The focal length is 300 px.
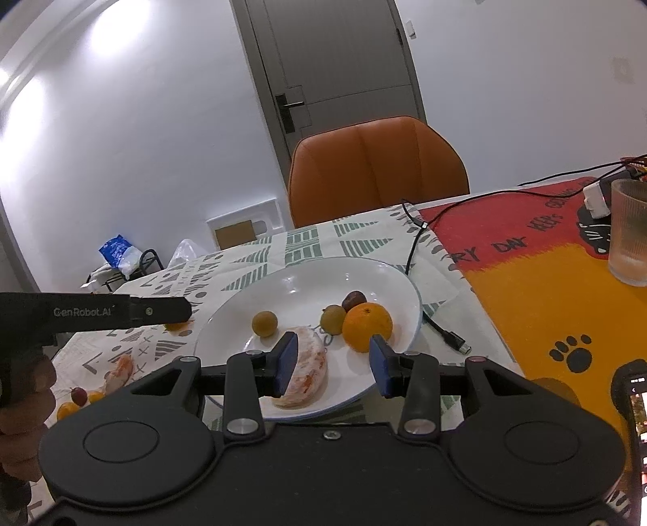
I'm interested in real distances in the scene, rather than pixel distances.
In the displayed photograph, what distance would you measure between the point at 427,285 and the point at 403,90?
1.57 m

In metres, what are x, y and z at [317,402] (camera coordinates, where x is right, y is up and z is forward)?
(-0.011, -0.098, 0.204)

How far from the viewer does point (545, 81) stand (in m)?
0.54

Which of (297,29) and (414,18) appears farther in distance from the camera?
(297,29)

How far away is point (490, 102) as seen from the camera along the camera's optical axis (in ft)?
2.83

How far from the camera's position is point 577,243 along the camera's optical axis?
0.30 metres

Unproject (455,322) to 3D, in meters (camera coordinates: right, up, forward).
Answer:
(0.107, -0.048, 0.245)

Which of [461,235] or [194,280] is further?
[194,280]

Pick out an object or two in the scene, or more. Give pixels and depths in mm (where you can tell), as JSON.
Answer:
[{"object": "white plate", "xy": [227, 319], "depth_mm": 298}, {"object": "grape", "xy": [79, 396]}, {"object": "black cable", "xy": [440, 330]}, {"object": "peeled orange", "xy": [309, 364], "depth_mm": 222}, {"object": "small yellow fruit", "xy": [265, 323], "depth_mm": 291}]

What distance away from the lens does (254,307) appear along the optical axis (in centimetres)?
31.8

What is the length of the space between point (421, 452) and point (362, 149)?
810mm

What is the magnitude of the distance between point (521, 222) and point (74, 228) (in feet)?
8.54

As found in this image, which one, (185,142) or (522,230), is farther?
(185,142)

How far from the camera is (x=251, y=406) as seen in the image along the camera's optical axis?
6.3cm

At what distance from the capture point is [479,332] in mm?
221

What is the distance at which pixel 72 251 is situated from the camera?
5.695 ft

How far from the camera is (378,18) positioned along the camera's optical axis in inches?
49.63

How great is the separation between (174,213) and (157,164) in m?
0.34
